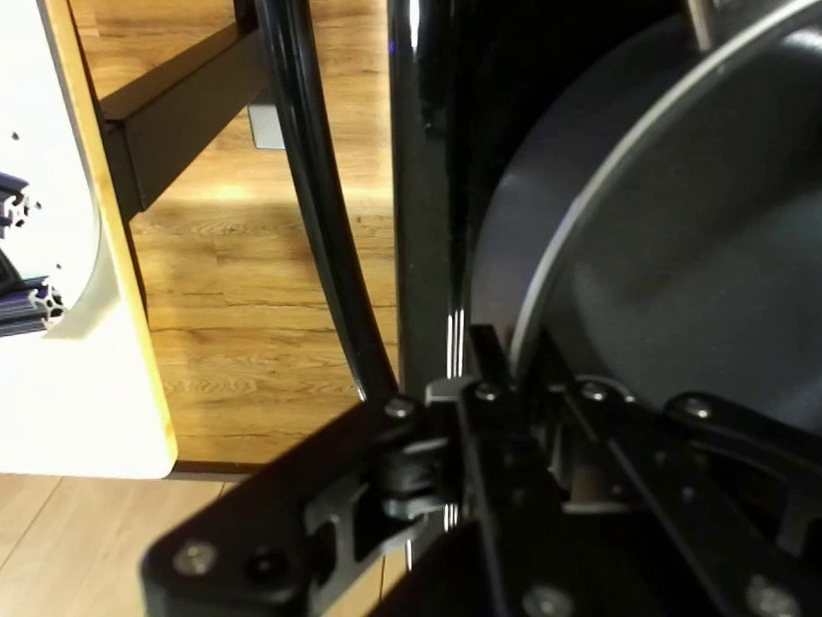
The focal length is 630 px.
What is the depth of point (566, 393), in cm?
13.5
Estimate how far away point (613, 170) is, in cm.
12.5
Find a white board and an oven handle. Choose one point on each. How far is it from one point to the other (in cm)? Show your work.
White board: pixel (18, 404), depth ≈ 45.5 cm
Oven handle: pixel (321, 180), depth ≈ 31.7 cm
Difference across the image ≈ 27.1 cm
Depth difference = 45.5 - 31.7 = 13.8 cm
Distance = √(difference across the image² + depth difference²) = √(27.1² + 13.8²) = 30.4 cm
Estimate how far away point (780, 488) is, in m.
0.11
